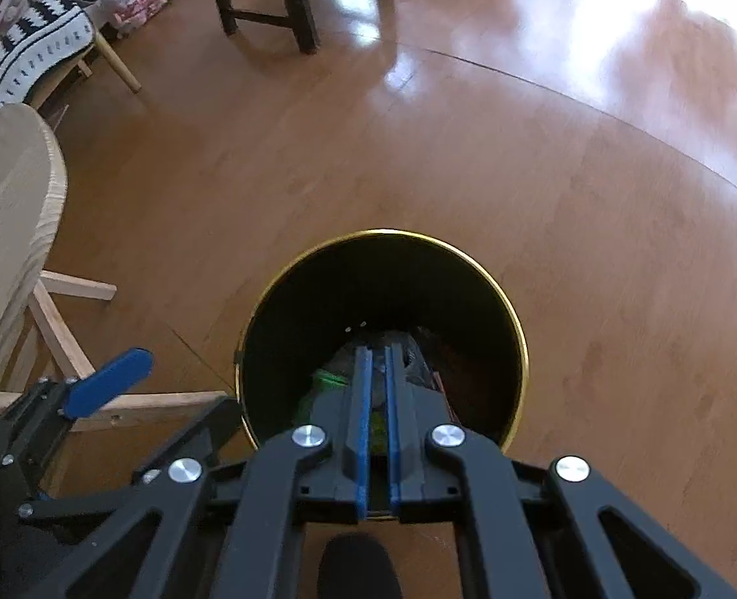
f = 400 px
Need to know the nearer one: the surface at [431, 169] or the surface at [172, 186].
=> the surface at [431, 169]
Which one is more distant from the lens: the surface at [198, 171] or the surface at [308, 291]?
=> the surface at [198, 171]
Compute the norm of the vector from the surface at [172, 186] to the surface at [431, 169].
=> 56 centimetres
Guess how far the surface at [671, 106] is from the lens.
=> 60 centimetres
